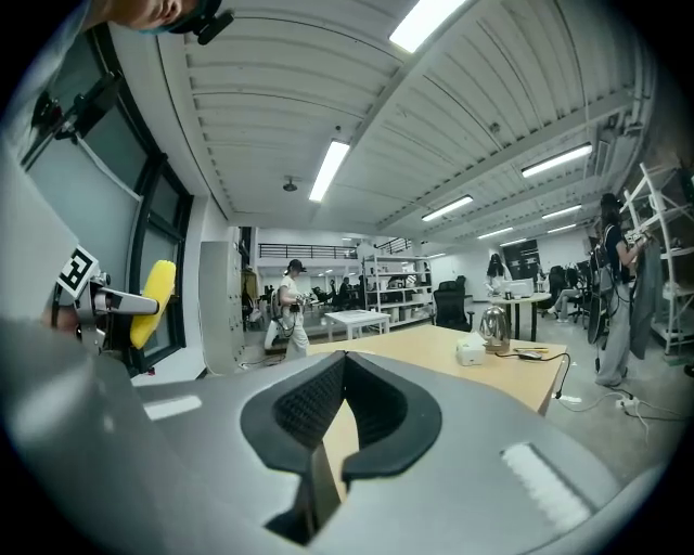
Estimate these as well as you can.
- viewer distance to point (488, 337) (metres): 0.57
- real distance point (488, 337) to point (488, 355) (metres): 0.08
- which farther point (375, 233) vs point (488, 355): point (375, 233)
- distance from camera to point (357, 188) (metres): 2.79
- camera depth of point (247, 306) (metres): 3.34
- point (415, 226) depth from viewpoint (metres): 4.71
